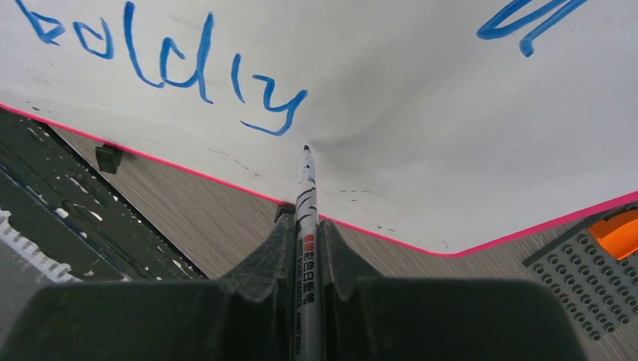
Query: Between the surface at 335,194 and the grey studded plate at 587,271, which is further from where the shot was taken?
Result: grey studded plate at 587,271
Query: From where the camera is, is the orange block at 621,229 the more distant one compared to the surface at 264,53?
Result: Yes
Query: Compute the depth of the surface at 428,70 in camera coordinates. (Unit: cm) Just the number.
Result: 12.6
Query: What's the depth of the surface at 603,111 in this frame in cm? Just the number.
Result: 12.1
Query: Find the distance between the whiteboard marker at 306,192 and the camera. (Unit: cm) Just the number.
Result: 15.4
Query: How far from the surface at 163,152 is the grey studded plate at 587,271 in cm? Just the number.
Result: 41.4
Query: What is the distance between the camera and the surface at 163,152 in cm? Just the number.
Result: 25.8
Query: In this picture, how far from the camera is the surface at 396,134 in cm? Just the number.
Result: 16.5
